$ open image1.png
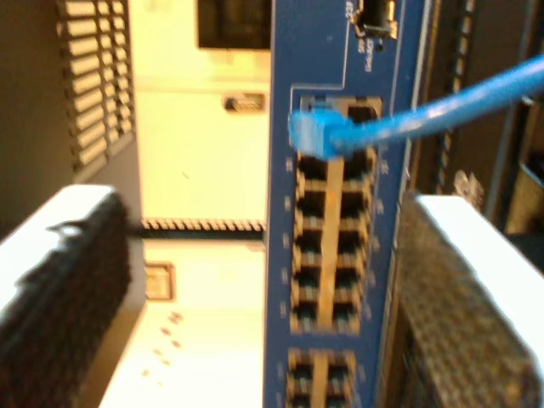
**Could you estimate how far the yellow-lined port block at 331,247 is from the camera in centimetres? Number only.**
18.2

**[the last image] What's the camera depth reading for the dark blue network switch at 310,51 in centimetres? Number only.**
15.5

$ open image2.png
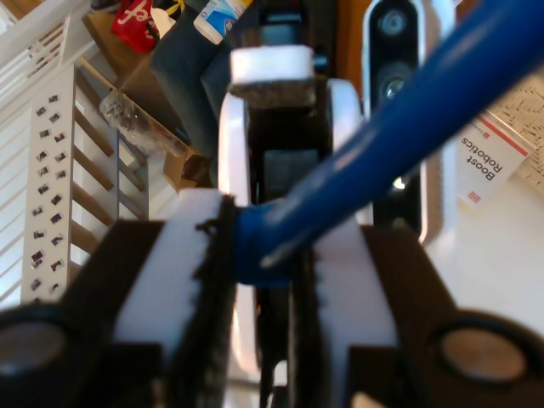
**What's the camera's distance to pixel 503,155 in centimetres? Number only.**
135.5

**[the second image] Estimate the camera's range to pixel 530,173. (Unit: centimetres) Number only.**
136.0

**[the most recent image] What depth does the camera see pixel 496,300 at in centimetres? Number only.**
125.8

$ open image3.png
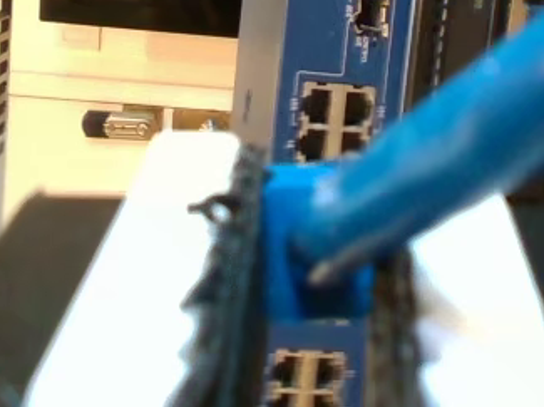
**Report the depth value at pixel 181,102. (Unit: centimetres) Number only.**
259.6

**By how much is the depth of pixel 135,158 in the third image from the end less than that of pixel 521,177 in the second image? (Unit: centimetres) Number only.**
82.1

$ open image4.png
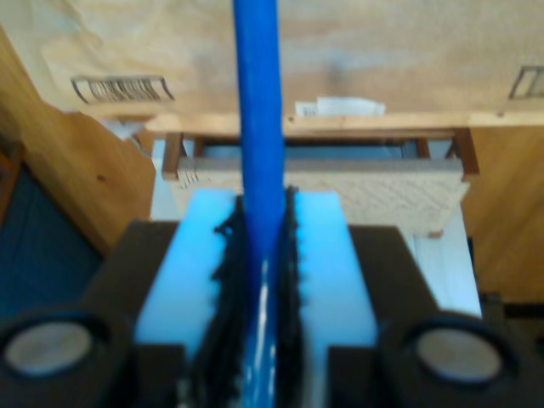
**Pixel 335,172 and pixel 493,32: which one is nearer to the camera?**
pixel 493,32

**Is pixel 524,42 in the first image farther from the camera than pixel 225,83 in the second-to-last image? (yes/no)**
no

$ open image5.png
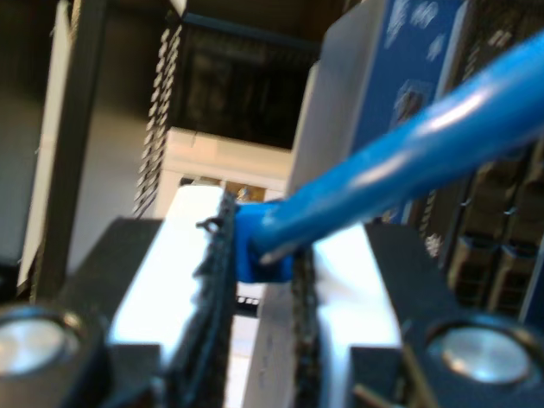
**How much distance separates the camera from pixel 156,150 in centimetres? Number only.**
59.3

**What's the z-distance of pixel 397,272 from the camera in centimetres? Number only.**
8.0

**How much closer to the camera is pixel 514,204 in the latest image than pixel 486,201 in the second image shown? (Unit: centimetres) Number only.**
101.4

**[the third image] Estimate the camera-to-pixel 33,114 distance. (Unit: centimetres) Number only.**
256.0

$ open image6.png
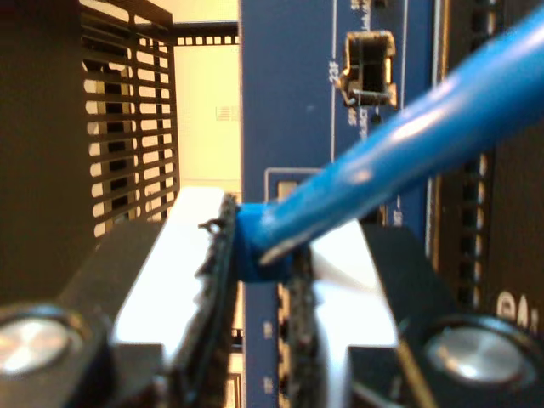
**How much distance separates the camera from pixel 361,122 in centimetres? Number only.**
11.9

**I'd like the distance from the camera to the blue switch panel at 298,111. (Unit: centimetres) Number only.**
12.0

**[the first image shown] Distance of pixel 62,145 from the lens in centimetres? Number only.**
36.7

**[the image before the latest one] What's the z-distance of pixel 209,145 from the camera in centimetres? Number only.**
252.4

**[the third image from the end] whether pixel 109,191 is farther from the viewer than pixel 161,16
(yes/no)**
yes

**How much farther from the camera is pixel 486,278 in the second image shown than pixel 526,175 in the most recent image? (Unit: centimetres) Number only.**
117.5

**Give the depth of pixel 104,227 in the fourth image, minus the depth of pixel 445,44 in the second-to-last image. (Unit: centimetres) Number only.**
210.5

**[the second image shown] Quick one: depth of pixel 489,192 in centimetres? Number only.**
133.7

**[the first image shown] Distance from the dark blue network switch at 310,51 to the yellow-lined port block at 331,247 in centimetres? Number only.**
6.7

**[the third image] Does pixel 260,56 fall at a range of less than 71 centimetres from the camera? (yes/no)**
yes

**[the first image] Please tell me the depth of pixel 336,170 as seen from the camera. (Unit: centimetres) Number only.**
17.0

